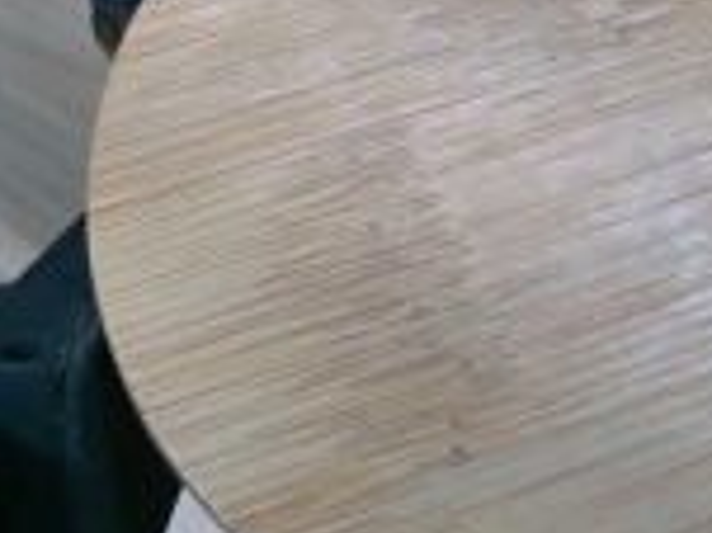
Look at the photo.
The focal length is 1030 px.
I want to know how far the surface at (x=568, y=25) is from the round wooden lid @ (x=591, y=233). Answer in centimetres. 1.4cm.
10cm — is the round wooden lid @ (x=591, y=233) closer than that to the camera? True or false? True.
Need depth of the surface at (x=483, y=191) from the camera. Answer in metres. 0.060m.
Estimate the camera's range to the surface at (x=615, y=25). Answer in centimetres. 6.3cm.
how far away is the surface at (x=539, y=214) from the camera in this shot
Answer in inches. 2.3in.
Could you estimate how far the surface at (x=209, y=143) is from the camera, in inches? 2.5in.
